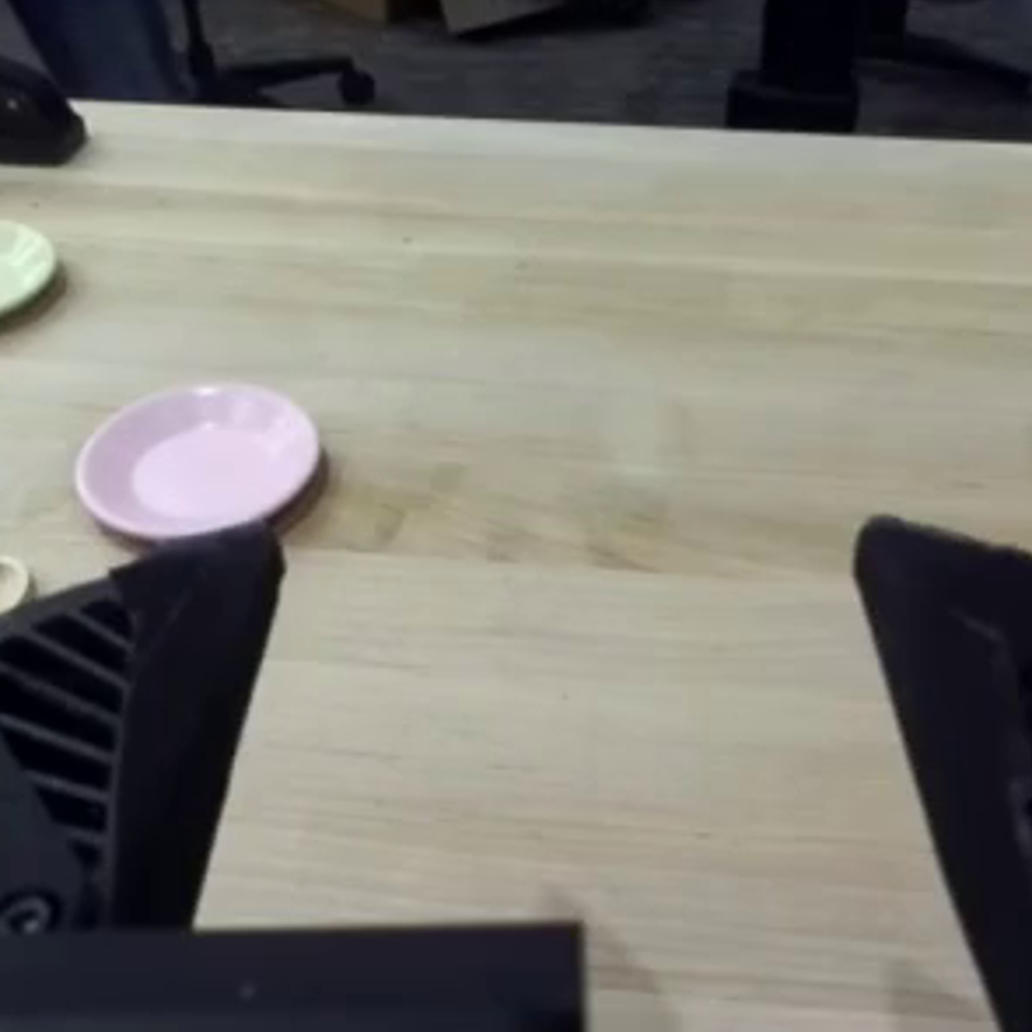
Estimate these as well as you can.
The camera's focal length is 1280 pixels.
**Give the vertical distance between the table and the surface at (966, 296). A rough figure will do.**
Its height is 0 millimetres.

